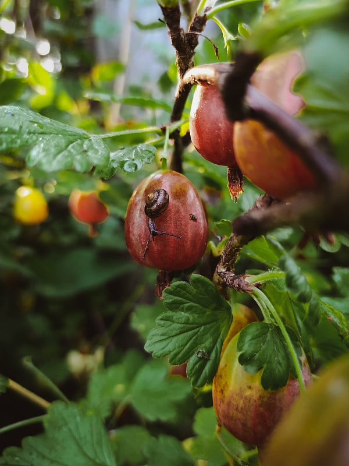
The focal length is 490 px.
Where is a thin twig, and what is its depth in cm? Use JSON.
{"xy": [182, 66], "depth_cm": 11.6}
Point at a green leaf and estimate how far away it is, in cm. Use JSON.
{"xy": [192, 328], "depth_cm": 11.3}
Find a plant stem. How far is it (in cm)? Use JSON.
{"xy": [282, 328], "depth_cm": 10.2}
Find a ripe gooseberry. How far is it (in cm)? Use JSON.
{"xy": [264, 141], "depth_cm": 8.2}
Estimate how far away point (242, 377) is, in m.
0.107
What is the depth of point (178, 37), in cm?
11.0
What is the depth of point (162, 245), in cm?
11.1
